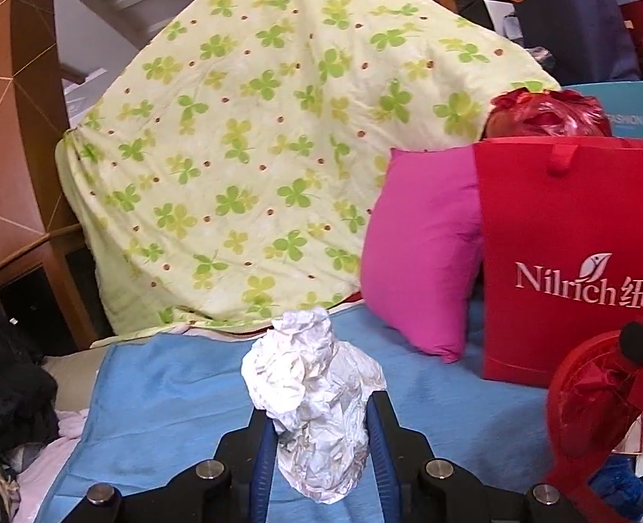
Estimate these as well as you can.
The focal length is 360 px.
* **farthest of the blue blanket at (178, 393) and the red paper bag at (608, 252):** blue blanket
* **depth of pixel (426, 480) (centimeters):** 6.6
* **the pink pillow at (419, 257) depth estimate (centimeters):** 57.8
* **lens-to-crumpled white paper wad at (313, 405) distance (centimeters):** 10.2
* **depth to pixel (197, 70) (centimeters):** 103.8
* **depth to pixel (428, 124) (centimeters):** 73.1
